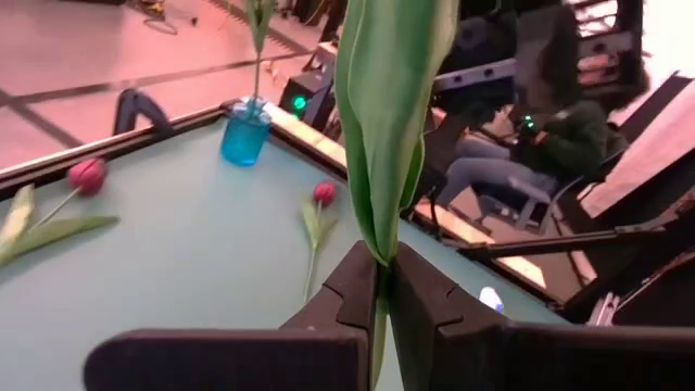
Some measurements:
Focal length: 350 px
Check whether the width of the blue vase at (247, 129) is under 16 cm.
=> yep
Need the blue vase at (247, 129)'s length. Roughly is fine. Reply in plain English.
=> The estimated length of the blue vase at (247, 129) is 10 cm.
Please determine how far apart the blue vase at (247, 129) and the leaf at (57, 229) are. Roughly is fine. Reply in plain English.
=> Measured point to point, the blue vase at (247, 129) and the leaf at (57, 229) are 28 cm apart.
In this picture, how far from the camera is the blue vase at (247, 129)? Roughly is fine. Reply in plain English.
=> The distance from the camera to the blue vase at (247, 129) is 54 cm.
